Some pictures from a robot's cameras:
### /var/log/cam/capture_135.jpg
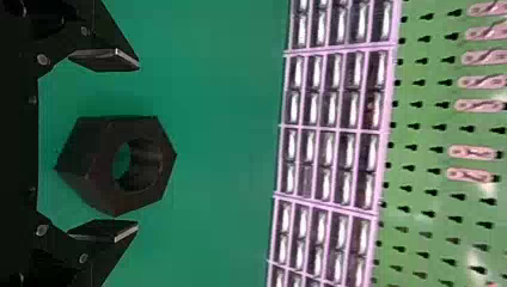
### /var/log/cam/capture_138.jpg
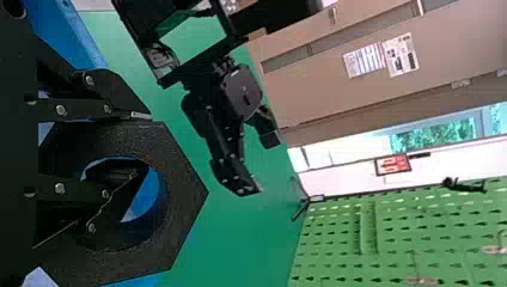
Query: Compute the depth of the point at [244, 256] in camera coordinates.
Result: 675 millimeters
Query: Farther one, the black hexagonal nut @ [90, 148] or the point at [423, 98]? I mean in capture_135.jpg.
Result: the point at [423, 98]
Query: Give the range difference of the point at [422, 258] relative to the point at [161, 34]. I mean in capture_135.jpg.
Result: 294 millimeters
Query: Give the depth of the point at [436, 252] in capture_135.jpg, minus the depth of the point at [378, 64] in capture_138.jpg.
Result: -1489 millimeters
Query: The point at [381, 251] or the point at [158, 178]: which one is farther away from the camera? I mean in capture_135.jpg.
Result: the point at [381, 251]
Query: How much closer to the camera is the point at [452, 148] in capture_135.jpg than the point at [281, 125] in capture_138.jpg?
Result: 1965 millimeters
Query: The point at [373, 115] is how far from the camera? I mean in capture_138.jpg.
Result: 2196 millimeters
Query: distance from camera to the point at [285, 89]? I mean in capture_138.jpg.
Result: 2411 millimeters
